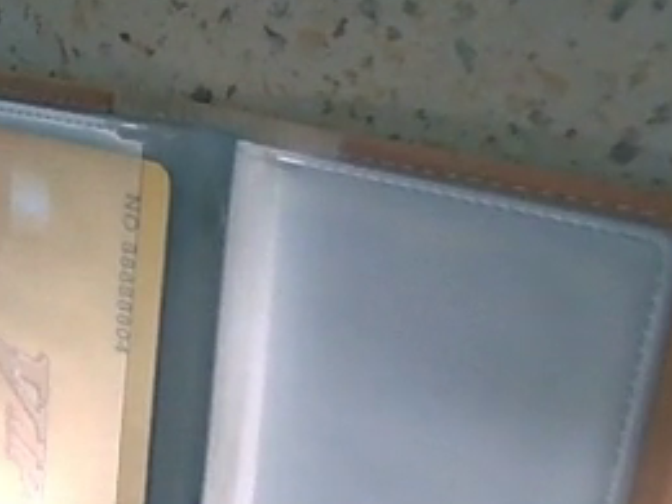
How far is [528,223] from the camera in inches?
4.77

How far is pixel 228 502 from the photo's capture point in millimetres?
148

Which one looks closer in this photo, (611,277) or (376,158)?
(611,277)

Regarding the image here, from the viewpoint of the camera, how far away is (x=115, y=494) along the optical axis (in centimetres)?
15.8

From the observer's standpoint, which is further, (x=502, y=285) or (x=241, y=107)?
(x=241, y=107)

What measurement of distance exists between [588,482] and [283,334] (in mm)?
44

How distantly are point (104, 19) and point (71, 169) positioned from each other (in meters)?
0.026

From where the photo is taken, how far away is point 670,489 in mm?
118

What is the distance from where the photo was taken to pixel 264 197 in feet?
0.453

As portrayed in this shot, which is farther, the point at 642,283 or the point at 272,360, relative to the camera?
the point at 272,360

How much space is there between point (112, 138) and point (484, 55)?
54mm

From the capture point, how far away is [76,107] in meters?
0.158

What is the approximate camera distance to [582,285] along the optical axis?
11.9 cm

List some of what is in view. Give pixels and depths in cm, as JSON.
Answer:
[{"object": "tan-yellow credit card", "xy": [24, 363], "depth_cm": 16.4}]

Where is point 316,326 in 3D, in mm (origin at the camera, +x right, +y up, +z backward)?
(-3, -10, -136)

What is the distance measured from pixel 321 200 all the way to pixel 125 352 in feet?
0.137

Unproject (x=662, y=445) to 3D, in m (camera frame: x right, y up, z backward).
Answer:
(0.037, -0.022, -0.118)

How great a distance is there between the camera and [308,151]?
144mm
